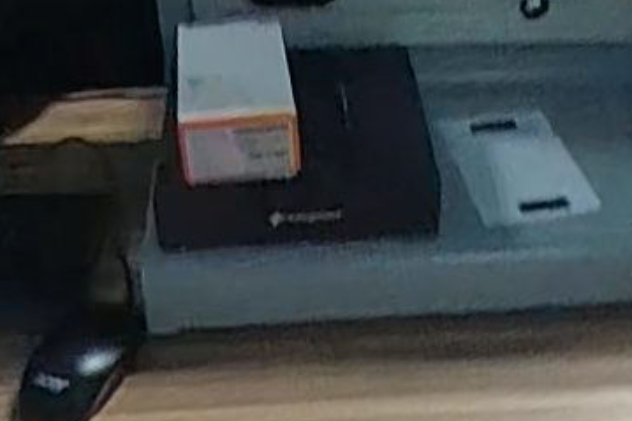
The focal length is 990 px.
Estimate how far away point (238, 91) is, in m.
0.727
